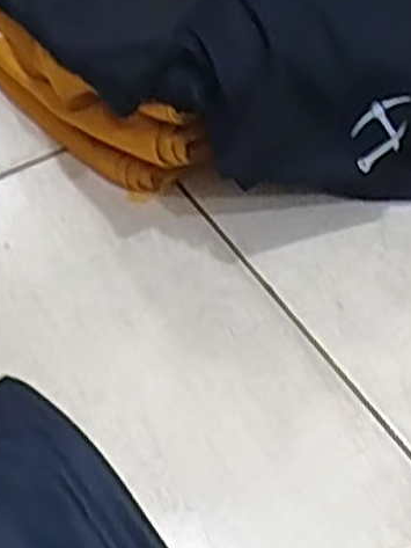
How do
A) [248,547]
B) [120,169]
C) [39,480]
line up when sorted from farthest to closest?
[120,169], [248,547], [39,480]

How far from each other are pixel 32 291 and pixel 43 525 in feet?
0.799

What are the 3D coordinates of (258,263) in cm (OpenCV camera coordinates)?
(3.8, -0.8, 60.3)

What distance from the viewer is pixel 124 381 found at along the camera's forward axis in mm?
542

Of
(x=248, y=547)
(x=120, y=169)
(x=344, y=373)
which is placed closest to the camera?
(x=248, y=547)

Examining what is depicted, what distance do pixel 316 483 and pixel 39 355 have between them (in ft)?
0.635

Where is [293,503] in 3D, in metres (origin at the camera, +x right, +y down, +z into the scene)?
(0.052, 0.136, 0.503)

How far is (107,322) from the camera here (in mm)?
570

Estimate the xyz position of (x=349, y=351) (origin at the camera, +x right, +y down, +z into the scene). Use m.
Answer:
(0.097, 0.052, 0.565)

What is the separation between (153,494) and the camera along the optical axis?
1.639ft

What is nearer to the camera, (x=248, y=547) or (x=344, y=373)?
(x=248, y=547)

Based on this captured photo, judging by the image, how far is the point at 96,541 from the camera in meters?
0.363

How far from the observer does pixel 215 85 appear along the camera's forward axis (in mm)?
521

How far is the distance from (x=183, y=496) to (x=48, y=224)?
0.228 metres

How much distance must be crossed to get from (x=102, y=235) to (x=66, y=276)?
0.140 ft

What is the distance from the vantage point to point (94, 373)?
0.543 m

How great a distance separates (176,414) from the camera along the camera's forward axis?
53.2cm

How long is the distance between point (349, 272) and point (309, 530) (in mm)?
186

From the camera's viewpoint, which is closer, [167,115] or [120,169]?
[167,115]

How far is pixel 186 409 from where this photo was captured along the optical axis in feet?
1.754

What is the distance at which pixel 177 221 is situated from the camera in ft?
2.029

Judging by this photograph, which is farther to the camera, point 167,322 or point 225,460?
point 167,322

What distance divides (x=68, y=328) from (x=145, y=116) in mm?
151
